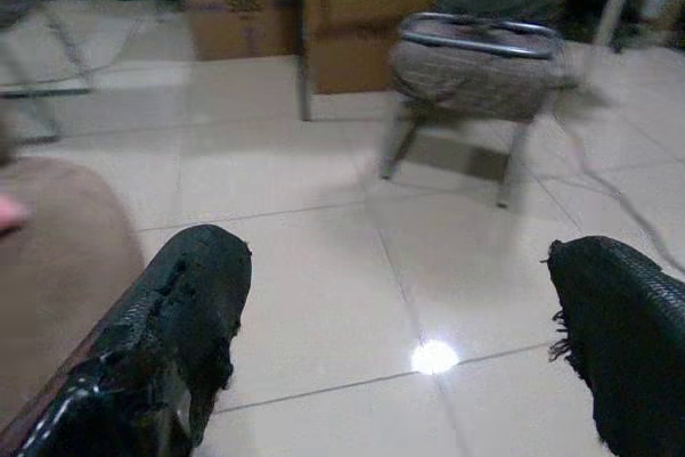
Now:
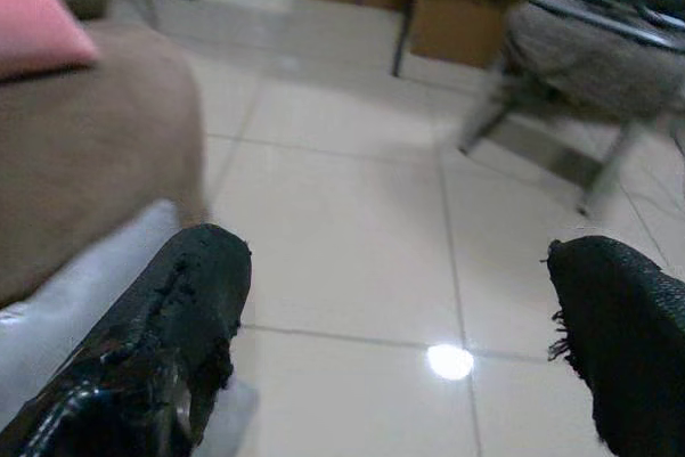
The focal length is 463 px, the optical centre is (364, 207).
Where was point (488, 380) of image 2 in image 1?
[458, 388]
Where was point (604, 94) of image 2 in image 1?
[489, 105]
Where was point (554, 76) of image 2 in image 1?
[443, 99]
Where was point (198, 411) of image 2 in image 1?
on the gripper
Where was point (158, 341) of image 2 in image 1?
on the gripper
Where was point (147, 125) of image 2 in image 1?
[87, 268]
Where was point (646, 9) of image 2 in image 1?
[504, 21]
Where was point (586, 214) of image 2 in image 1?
[506, 207]
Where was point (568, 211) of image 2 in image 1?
[490, 208]
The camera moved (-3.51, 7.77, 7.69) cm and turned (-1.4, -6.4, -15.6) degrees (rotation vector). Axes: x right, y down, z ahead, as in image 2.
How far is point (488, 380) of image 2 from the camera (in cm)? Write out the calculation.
Same point in image 1: (458, 388)
Lens distortion: small
With the camera's turn undone = (458, 388) rotated by (1.4, 6.4, 15.6) degrees = (459, 405)
Parallax in x = 459 - 488 = -29 px
Pixels from centre = 459 - 364 = 95 px
Depth = (focal length * move right - pixels from centre * move ahead) / parallax = (463 * (-3.51) - 95 * 7.69) / (-29) = (-1625.13 - 730.55) / (-29) = -2355.68 / (-29) = 81.2 cm
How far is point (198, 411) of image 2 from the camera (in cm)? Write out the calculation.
Same point in image 1: it moves with the camera, so can't triangulate
Depth by eye: about 6.8 cm
